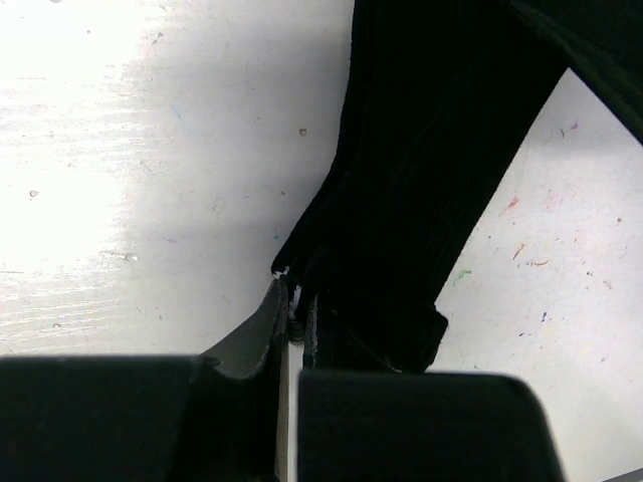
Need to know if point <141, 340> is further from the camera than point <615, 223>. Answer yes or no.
No

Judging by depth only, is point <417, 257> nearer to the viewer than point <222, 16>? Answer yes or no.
No

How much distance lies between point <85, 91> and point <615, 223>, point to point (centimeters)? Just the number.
24.3

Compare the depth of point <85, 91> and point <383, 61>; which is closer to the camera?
point <85, 91>

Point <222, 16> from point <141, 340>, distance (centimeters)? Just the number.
11.8

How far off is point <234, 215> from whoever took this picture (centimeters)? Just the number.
14.3

